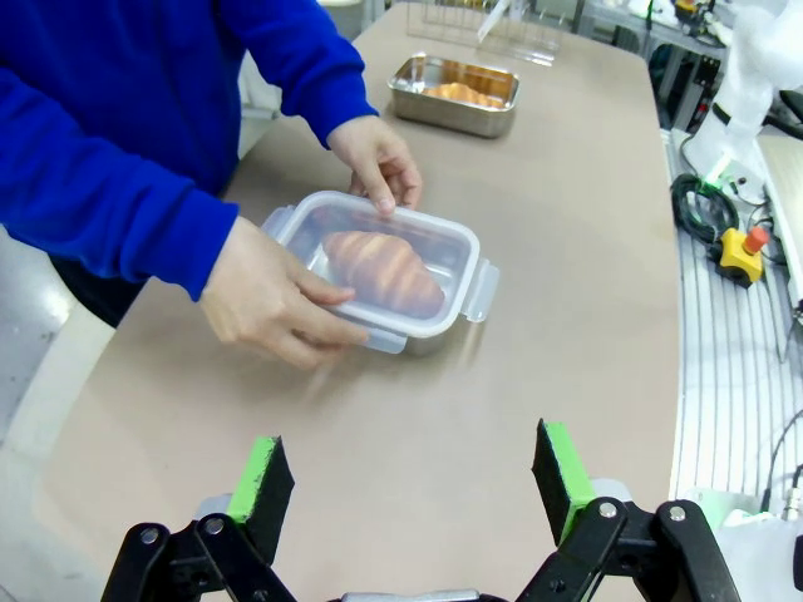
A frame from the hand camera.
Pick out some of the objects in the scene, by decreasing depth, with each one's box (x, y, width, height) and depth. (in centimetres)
1. rectangular metal container: [389, 54, 130, 84]; 65.4 cm
2. croissant: [424, 83, 80, 25]; 61.8 cm
3. rectangular metal container: [262, 191, 237, 164]; 46.8 cm
4. croissant: [322, 231, 122, 88]; 43.3 cm

